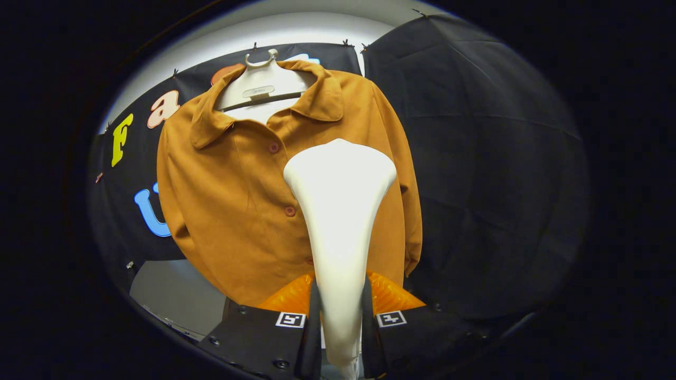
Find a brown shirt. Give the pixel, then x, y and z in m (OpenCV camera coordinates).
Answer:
[237, 211], at (-0.147, 0.023, 0.213)

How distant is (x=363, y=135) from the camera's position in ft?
0.776

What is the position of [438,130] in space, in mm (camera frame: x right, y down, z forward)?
(370, -294, 539)

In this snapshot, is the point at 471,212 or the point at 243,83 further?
the point at 471,212

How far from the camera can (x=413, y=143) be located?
67.9 cm

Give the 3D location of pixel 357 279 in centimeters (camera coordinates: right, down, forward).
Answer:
(1.1, 6.3, 10.3)

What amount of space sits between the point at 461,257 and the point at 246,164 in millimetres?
762

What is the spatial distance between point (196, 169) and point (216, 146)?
1.98 inches

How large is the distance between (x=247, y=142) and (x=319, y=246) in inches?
7.30

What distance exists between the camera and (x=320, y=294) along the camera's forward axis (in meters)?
0.102

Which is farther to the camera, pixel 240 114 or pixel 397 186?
pixel 397 186

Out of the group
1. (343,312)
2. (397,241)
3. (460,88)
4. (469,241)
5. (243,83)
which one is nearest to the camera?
(343,312)

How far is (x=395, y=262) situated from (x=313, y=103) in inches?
13.10

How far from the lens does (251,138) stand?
0.195m

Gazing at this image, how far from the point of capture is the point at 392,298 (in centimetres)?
8.5

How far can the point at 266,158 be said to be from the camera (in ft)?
0.688

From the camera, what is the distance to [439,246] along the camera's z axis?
0.638 metres

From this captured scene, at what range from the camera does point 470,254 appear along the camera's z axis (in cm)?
48.8

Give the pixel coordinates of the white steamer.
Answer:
(338, 211)
